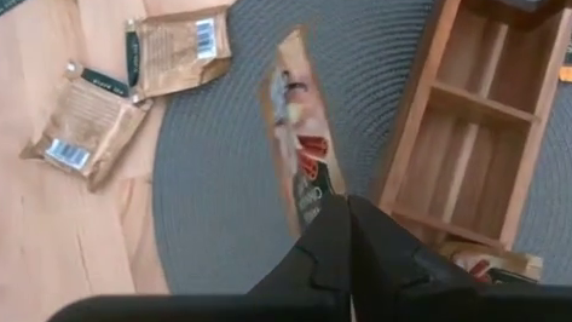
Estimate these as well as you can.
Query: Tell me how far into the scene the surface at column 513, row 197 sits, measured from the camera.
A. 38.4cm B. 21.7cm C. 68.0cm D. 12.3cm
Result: B.
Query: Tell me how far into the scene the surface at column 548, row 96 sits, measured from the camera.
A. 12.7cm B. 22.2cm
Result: B.
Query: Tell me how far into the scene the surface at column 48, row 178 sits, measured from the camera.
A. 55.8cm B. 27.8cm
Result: B.
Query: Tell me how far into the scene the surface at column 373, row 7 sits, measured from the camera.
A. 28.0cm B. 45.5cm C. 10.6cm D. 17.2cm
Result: A.
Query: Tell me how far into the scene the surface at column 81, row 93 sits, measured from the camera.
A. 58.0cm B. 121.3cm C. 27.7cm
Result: C.
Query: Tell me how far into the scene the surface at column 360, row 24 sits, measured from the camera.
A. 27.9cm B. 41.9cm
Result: A.
